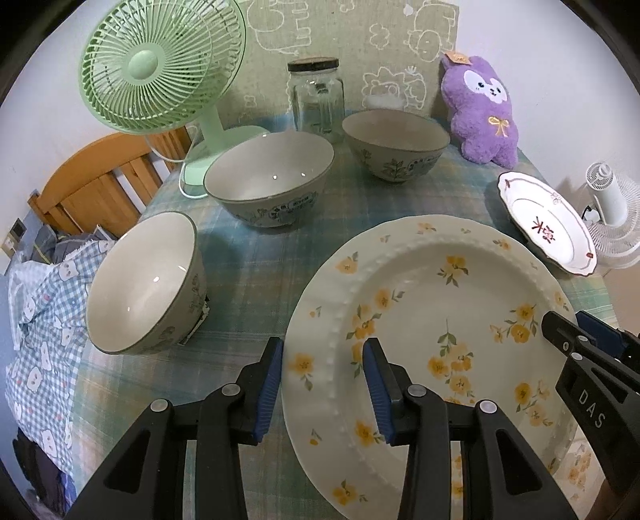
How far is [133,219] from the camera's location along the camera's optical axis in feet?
2.000

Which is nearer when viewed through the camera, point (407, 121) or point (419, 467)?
point (419, 467)

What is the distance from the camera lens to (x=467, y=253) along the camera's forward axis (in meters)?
0.145

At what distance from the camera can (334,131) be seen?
0.319 metres

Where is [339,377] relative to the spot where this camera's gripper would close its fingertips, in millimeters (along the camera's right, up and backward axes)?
(8, -12, 20)

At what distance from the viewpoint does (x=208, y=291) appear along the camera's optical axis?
218 millimetres

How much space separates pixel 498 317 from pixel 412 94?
0.441 m

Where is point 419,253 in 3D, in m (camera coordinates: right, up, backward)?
(0.061, 0.017, -0.147)

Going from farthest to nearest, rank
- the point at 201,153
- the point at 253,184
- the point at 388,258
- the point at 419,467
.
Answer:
the point at 201,153, the point at 253,184, the point at 388,258, the point at 419,467

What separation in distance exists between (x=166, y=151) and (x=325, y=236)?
0.471 metres

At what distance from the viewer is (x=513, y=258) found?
135 millimetres

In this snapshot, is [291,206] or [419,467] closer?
[419,467]

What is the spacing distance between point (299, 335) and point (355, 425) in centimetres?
5.2

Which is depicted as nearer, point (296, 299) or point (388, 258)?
point (388, 258)

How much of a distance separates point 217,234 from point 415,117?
289 millimetres

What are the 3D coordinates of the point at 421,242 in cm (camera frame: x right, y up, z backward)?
(6.3, 2.4, -14.7)

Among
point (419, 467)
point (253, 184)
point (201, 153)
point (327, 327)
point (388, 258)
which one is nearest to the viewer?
point (419, 467)

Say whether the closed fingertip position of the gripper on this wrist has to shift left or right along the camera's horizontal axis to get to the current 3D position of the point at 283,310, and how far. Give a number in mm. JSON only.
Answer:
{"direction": "left", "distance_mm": 33}

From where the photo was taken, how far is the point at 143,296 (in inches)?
7.28

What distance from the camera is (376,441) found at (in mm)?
98

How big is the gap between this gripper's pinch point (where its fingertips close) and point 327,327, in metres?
0.014

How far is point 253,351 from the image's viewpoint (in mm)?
184

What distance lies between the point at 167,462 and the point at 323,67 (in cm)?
38.1

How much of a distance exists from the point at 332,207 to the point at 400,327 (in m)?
0.167

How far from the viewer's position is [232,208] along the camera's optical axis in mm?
188

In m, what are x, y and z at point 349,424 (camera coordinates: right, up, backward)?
(0.012, -0.066, -0.097)

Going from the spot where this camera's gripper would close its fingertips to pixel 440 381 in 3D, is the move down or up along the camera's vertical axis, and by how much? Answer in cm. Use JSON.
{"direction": "down", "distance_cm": 2.5}
